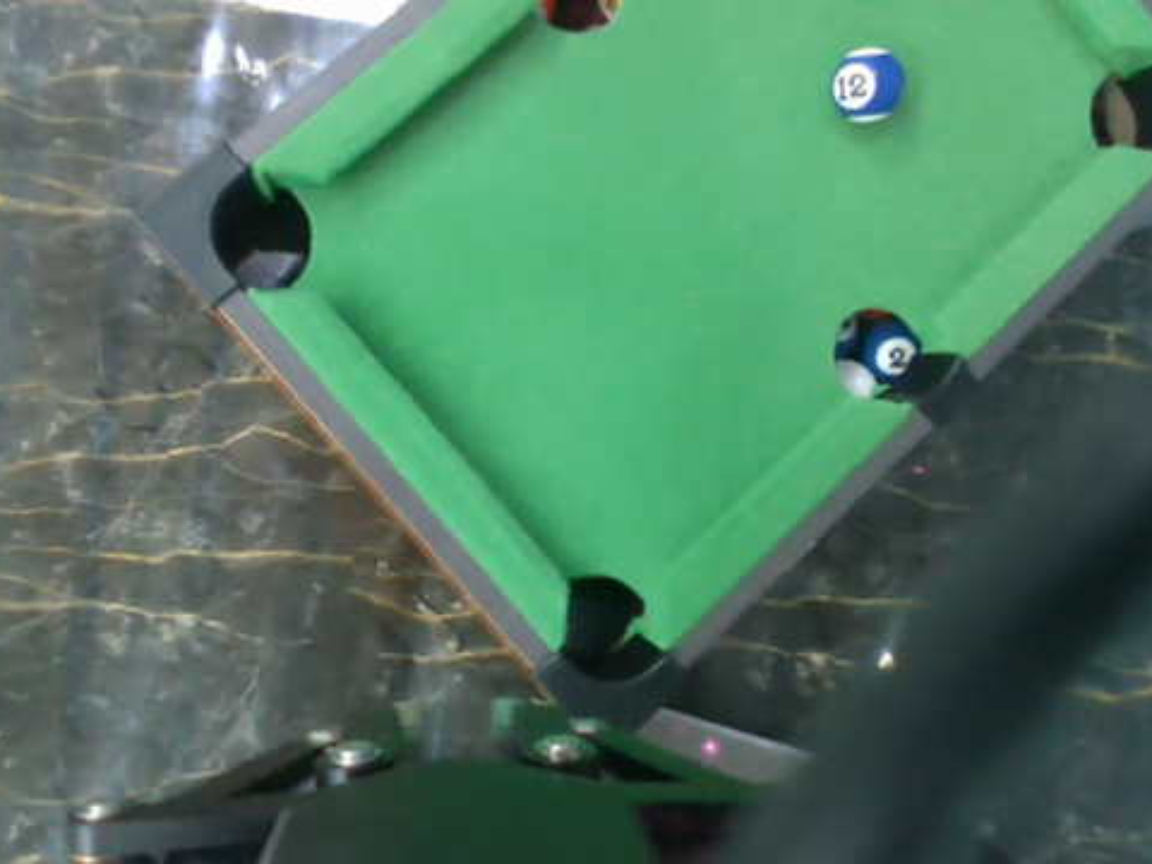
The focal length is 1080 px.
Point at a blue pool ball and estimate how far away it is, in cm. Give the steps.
Pixel: (867, 80)
Opposite edges: (868, 49), (868, 121)
Size in the image = 121 - 49 = 72 px
Actual size ≈ 2.5 cm
Depth = focal length * actual size / size in the image = 1080 * 2.5 / 72 = 37.5 cm
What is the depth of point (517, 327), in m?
0.378
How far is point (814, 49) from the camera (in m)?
0.402
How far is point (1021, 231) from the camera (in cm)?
39.9
